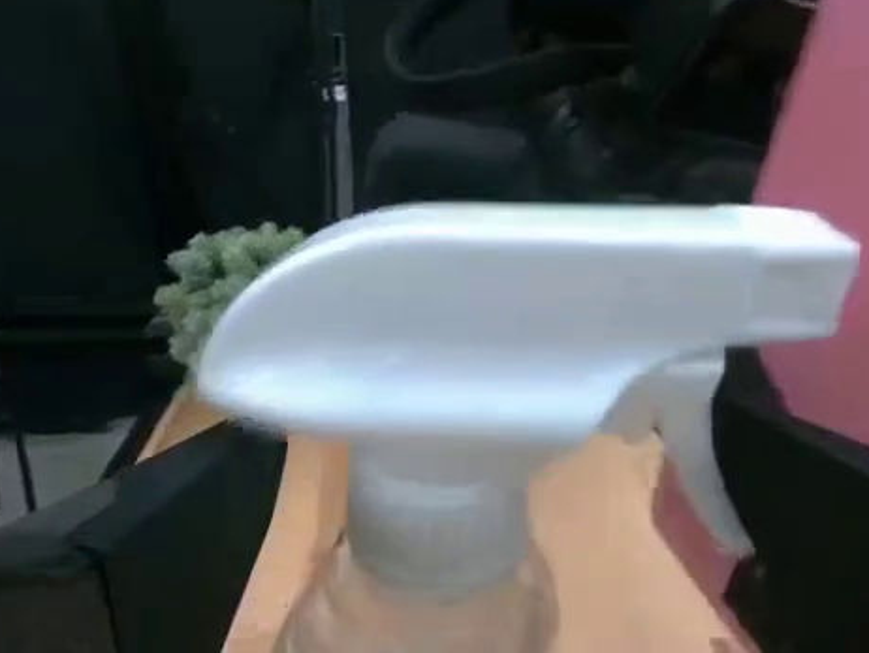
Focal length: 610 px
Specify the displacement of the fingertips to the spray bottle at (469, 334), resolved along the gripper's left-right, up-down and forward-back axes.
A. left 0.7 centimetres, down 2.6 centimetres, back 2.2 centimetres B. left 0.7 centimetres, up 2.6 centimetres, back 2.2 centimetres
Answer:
B. left 0.7 centimetres, up 2.6 centimetres, back 2.2 centimetres
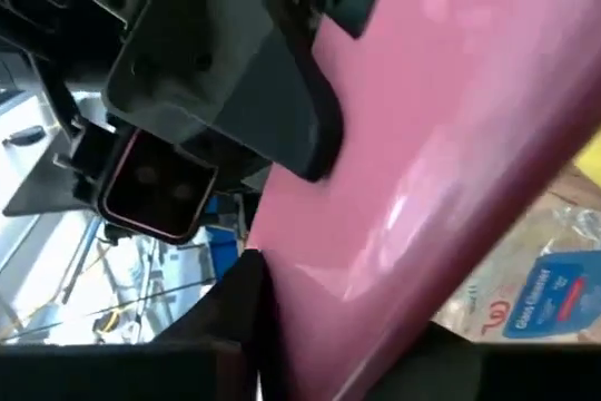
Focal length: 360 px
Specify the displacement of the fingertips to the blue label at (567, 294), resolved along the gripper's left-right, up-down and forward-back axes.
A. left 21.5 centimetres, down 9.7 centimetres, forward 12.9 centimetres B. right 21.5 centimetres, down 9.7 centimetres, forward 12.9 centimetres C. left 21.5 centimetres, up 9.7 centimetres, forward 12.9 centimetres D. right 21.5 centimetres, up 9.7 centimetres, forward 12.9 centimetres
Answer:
B. right 21.5 centimetres, down 9.7 centimetres, forward 12.9 centimetres
